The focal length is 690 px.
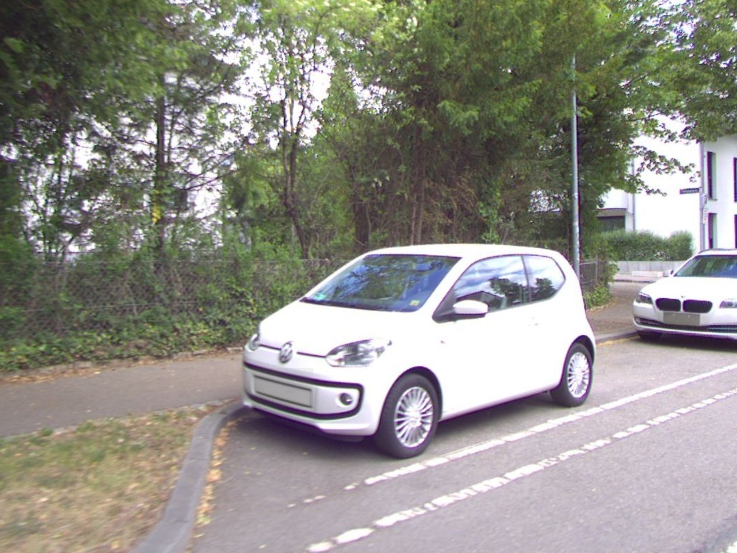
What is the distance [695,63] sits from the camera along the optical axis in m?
15.6

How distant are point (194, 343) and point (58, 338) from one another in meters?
1.65

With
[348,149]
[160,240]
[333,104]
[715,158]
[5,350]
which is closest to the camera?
[5,350]

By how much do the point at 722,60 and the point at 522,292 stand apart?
477 inches

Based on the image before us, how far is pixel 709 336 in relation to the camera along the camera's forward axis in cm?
1184

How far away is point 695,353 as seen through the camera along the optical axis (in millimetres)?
10033

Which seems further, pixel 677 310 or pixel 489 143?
pixel 489 143

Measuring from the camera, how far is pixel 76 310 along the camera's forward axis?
7479 millimetres

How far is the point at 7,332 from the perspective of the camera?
6.80 m

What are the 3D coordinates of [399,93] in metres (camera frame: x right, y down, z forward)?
(0.42, -2.53, 9.87)

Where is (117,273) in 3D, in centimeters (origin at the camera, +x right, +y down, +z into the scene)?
(-282, -3, 748)

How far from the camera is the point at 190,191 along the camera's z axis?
28.4ft

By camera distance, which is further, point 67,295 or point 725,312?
point 725,312

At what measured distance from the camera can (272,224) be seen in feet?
35.5

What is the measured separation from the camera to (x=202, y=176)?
30.2 feet

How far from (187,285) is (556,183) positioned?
454 inches

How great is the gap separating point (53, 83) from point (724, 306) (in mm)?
9370

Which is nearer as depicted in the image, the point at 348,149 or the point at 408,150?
the point at 408,150

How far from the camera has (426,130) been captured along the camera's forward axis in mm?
11526

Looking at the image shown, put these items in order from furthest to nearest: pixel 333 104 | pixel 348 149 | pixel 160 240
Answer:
pixel 348 149 → pixel 333 104 → pixel 160 240

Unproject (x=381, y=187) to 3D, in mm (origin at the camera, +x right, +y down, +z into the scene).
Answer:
(178, -1342, 10846)

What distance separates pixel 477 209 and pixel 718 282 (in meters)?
3.74

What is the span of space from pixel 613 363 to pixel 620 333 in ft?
8.91
